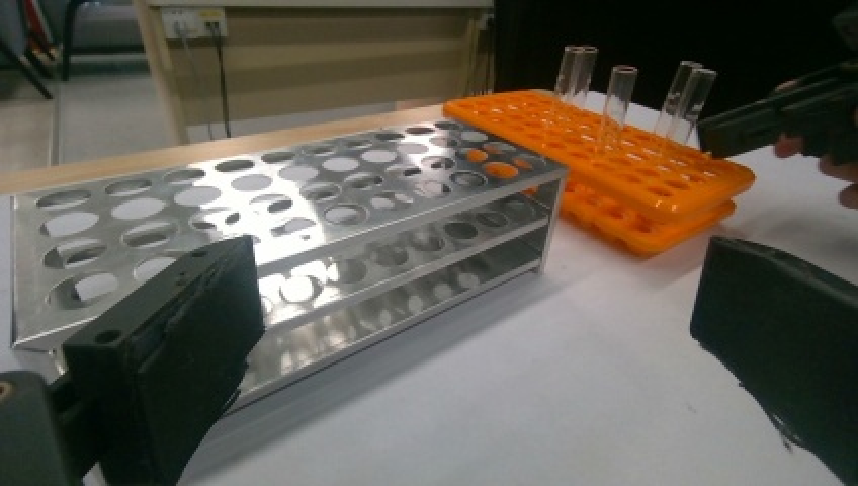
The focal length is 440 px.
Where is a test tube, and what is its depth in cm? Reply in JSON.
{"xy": [701, 79], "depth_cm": 30.9}
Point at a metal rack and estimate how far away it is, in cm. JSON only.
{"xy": [397, 217], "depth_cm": 18.9}
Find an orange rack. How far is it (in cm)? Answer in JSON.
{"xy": [650, 189], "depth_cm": 29.5}
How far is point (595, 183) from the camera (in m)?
0.306
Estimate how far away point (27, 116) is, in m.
2.390
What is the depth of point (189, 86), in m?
1.386
